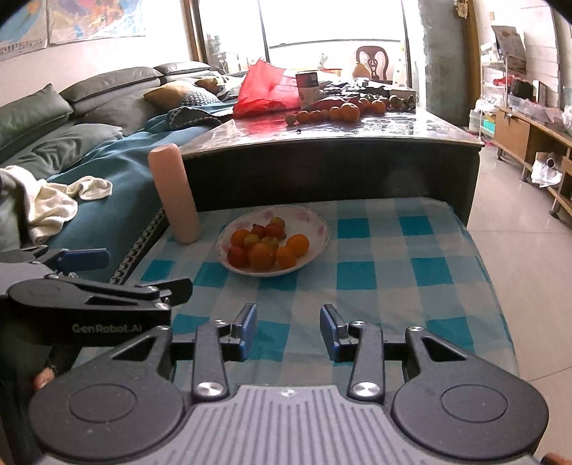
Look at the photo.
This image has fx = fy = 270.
Question: The checked tabletop at (393, 272) — depth? Round it. Spell it out.
Answer: thirty-four centimetres

Question: Which is the more faraway one, the point at (478, 153) or the point at (192, 33)?
Answer: the point at (192, 33)

Question: How distant is the checked tabletop at (393, 272) from the point at (192, 33)? Round it. Spell it out.
Answer: two hundred ninety-seven centimetres

Question: does the point at (417, 219) sit further than 20 centimetres away from the lens
True or false?
Answer: true

Question: What's the camera depth reading for the point at (444, 349)? Round it. Spell it out.
Answer: seven centimetres

Question: What depth would a depth sensor at the camera report for the point at (231, 72)? Round it. Spell it out.
Answer: two hundred forty centimetres

Question: distance camera the point at (430, 326)
Round it. Spell it out.
Answer: twenty-six centimetres

